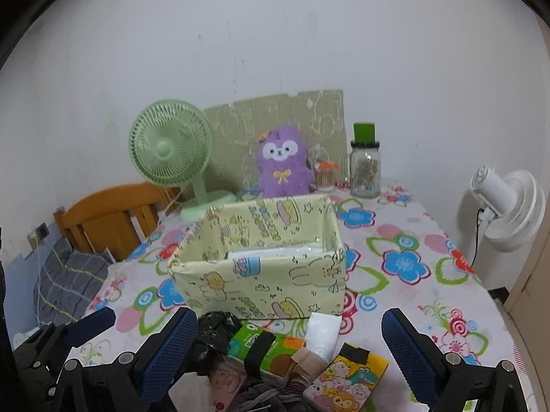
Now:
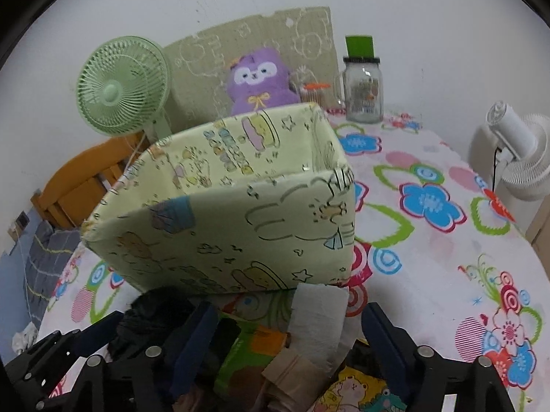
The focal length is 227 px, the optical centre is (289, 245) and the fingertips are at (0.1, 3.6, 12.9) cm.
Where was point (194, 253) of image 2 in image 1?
[252, 290]
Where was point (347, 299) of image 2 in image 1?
[340, 324]
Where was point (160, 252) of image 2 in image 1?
[231, 287]
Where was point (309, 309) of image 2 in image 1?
[318, 327]
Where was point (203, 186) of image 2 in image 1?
[242, 245]
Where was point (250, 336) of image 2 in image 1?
[283, 339]
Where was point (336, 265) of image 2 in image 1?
[334, 302]
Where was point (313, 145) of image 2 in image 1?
[323, 226]
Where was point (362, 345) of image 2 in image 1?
[348, 346]
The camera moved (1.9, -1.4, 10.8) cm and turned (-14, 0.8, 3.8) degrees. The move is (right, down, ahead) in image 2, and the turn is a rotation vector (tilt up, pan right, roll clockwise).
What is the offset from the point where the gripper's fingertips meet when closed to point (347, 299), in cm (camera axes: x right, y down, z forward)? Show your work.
In image 1: (340, 324)
Lens distortion: too large to triangulate
Depth ≈ 14.4 cm
Right of the camera ≈ 3.9 cm
Down from the camera ≈ 3.6 cm
From the fingertips = (right, down, depth) − fingertips = (3.9, 3.6, 14.4) − (0.1, 3.6, 12.9) = (3.8, 0.0, 1.5) cm
Between the fingers? maybe
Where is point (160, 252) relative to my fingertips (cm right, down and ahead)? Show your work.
In image 1: (231, 287)
Lens distortion: too large to triangulate
Depth ≈ 12.9 cm
Right of the camera ≈ -8.2 cm
Down from the camera ≈ 0.4 cm
From the fingertips = (right, down, depth) − fingertips = (-8.2, 0.4, 12.9) − (0.1, 3.6, 12.9) = (-8.3, -3.2, 0.0) cm
Between the fingers? no
